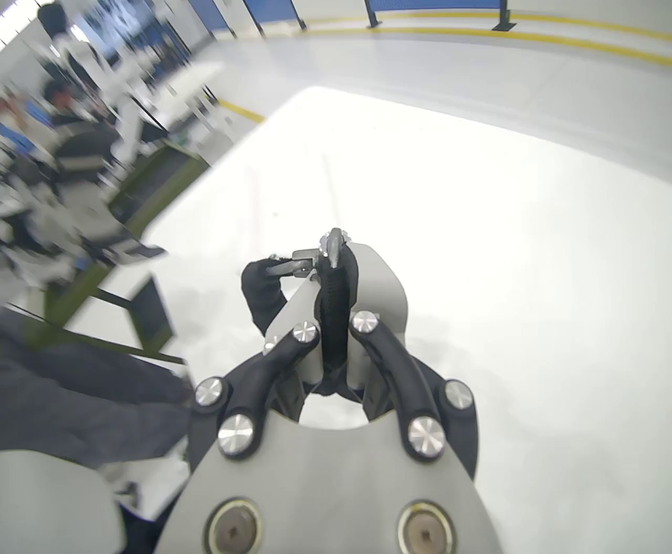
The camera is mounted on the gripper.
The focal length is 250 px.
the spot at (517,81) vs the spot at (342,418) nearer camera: spot at (342,418)
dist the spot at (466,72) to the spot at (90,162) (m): 2.250
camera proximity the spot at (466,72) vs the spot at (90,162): spot at (90,162)
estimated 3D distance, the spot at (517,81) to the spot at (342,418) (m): 2.123
